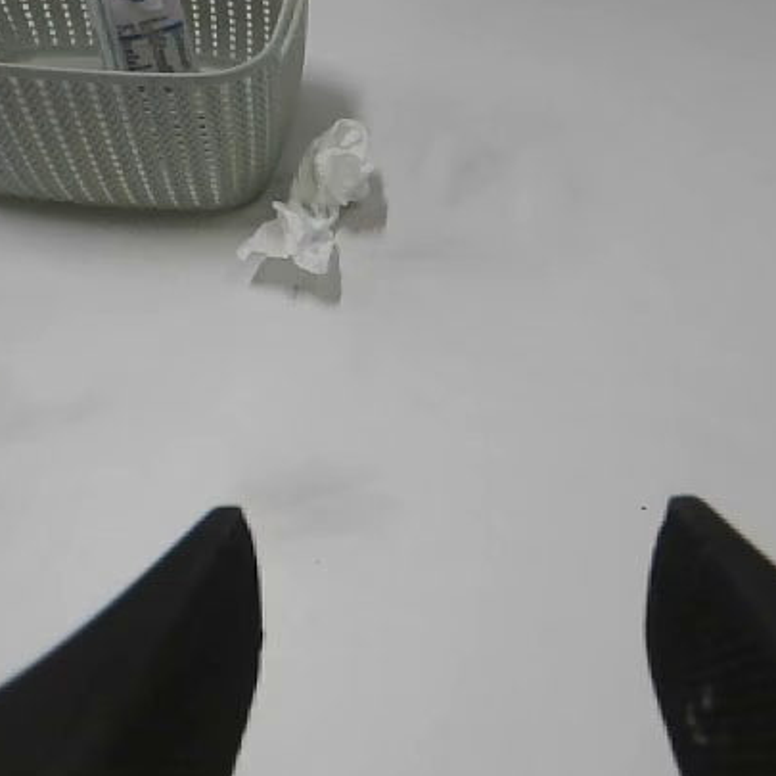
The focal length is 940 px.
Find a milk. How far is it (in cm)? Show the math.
Pixel: (142, 10)
Edges: (99, 24), (183, 5)
Span in the image = √((183 − 99)² + (24 − 5)²) = 86 px
Real span ≈ 4.3 cm
Depth = focal length × real span / span in the image = 940 × 4.3 / 86 = 47.0 cm
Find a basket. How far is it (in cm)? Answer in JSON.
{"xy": [85, 121], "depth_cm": 41.7}
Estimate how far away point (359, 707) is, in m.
0.318
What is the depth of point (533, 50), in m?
0.577
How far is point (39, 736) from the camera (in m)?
0.072
